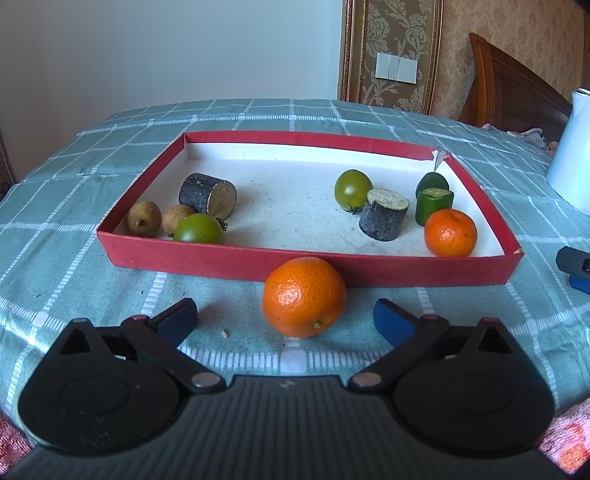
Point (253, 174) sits 27.6 centimetres from the camera.
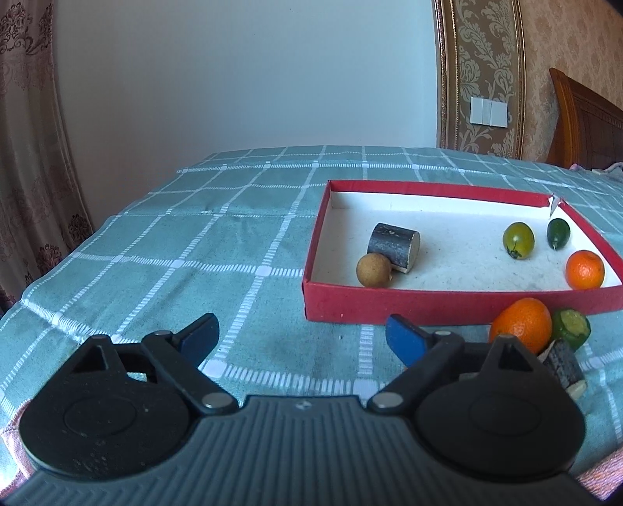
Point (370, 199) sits 32.5 centimetres from the camera.
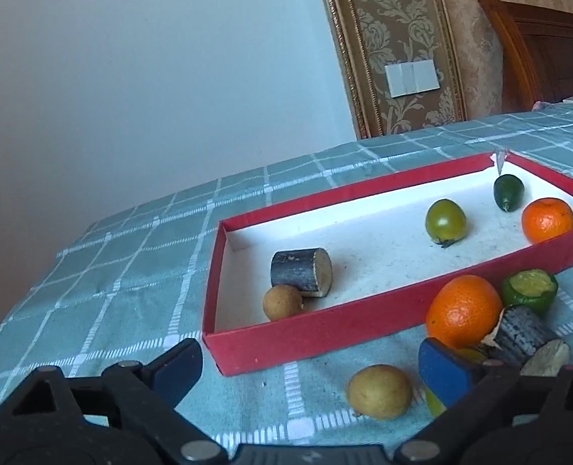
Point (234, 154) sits 89.2 centimetres from the camera.
